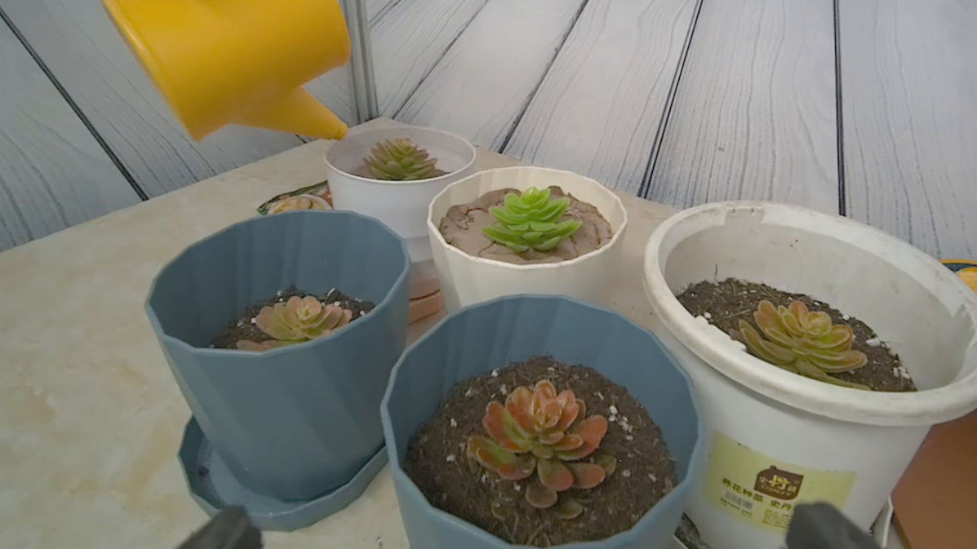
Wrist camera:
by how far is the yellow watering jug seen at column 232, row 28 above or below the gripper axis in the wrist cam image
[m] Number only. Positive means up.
+0.027

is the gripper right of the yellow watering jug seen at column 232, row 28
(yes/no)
Yes.

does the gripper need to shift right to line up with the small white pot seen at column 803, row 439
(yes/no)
Yes.

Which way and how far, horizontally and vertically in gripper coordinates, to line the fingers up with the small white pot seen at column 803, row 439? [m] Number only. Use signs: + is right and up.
(+0.117, -0.103)

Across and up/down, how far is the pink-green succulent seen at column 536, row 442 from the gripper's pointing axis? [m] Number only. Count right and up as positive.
(+0.002, -0.105)

